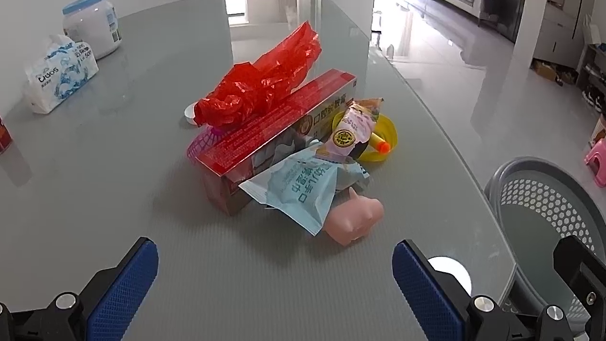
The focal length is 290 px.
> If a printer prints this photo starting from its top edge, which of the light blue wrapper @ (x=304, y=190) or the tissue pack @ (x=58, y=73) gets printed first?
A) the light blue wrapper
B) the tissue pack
B)
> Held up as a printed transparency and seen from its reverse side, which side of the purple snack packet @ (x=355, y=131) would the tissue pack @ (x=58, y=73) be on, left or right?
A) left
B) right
B)
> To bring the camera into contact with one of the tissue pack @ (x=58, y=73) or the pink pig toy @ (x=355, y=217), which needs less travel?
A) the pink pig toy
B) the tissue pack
A)
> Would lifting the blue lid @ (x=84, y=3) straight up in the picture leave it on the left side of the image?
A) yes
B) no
A)
